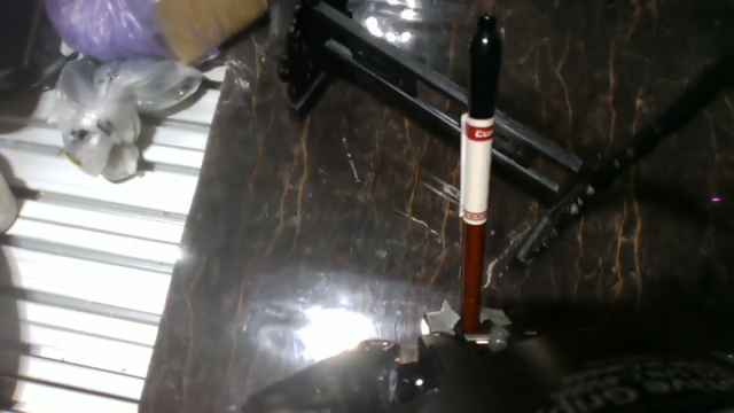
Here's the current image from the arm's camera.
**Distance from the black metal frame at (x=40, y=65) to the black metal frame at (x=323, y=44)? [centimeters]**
Approx. 27.4 cm.

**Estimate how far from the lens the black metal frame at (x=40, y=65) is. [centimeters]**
Approx. 48.0 cm.

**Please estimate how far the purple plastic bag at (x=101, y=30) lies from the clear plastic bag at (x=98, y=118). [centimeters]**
Approx. 7.5 cm.

